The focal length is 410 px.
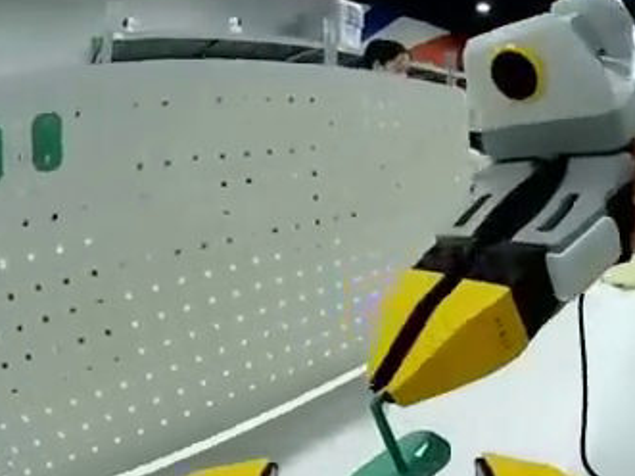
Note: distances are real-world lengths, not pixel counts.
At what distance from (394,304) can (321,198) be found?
29.2 cm

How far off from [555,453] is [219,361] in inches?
13.36

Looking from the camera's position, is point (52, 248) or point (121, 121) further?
point (121, 121)

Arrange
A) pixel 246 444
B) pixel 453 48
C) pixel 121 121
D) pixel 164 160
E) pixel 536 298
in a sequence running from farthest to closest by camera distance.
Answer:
1. pixel 453 48
2. pixel 246 444
3. pixel 164 160
4. pixel 121 121
5. pixel 536 298

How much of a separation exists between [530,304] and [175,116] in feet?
1.01

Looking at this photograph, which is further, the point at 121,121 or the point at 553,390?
the point at 553,390

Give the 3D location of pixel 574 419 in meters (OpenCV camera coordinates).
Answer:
(0.268, 0.190, 0.334)

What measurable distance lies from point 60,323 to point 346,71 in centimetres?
37.6

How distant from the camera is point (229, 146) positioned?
0.36 meters

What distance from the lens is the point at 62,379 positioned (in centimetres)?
28.1

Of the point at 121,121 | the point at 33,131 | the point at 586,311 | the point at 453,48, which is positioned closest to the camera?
the point at 33,131

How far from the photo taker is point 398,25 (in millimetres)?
3834

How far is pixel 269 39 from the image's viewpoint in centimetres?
235.6

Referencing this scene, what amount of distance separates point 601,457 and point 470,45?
0.37 meters

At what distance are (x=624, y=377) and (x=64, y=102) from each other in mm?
658

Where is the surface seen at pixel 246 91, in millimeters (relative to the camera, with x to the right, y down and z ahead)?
(-69, -137, 359)

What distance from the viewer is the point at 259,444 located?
376 millimetres

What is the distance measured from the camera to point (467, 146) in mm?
581

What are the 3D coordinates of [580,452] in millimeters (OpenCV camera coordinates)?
(245, 202, 285)

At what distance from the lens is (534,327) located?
11.8 centimetres

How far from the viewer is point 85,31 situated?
2126mm

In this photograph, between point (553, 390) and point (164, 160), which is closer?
point (164, 160)

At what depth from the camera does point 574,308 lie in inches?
23.74
